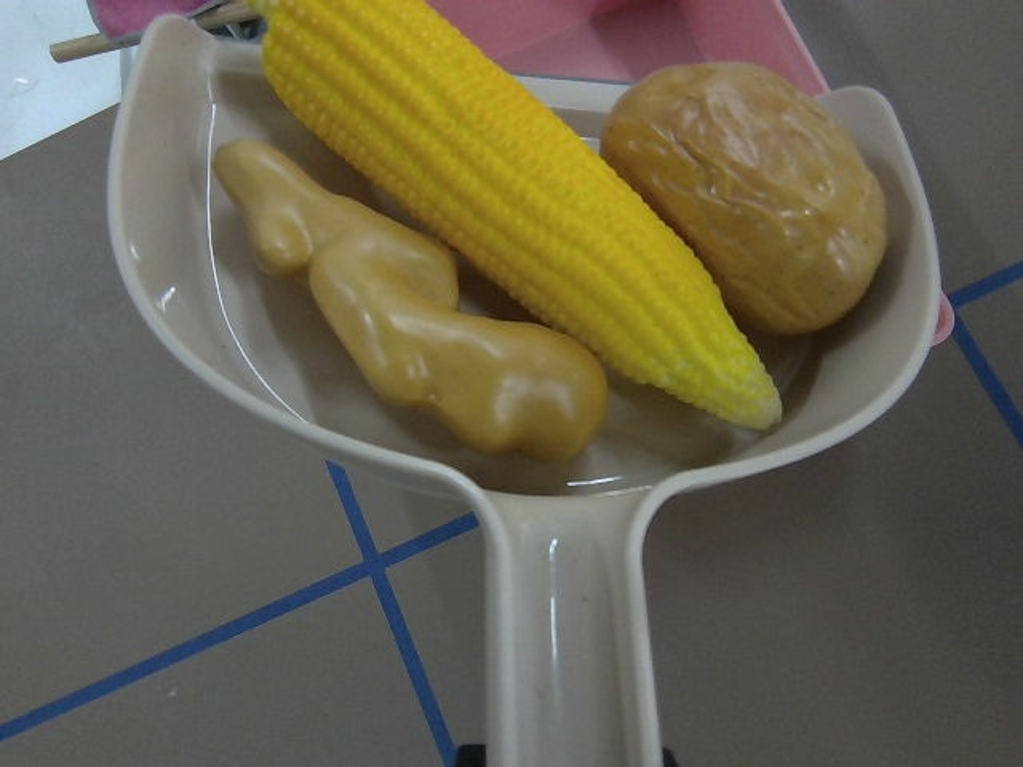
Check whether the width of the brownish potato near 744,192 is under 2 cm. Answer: nope
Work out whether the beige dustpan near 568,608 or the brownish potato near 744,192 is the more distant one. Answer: the brownish potato
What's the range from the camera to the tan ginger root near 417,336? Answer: roughly 17.2 cm
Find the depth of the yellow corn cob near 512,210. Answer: roughly 18.0 cm
